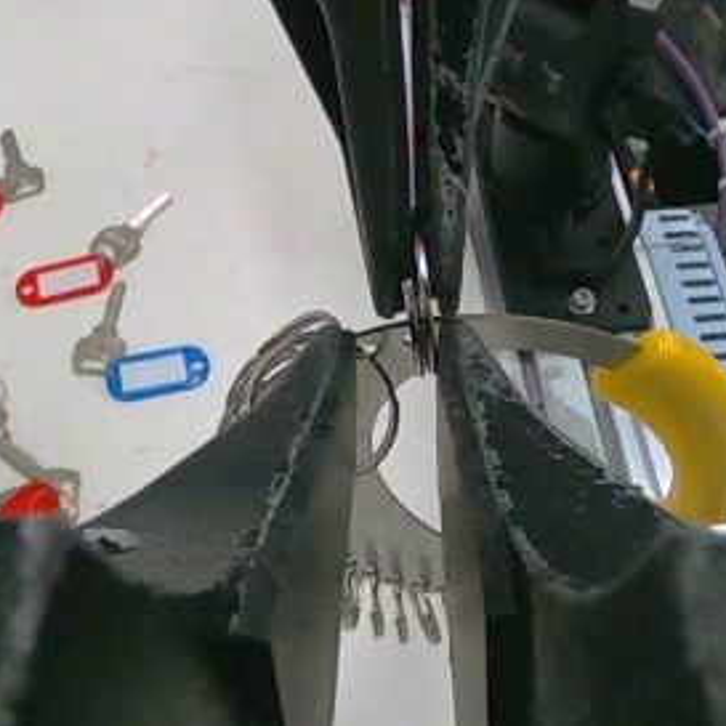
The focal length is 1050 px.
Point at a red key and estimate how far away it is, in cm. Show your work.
Pixel: (70, 277)
Opposite edges: (16, 292), (114, 267)
Size in pixels = sqrt((114 - 16)^2 + (292 - 267)^2) = 101 px
True size ≈ 5.0 cm
Distance = focal length * true size / size in pixels = 1050 * 5.0 / 101 = 52.0 cm
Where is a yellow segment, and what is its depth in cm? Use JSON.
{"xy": [674, 384], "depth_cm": 17.7}
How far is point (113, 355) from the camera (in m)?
0.50
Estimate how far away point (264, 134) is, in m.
0.59
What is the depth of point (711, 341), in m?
0.51
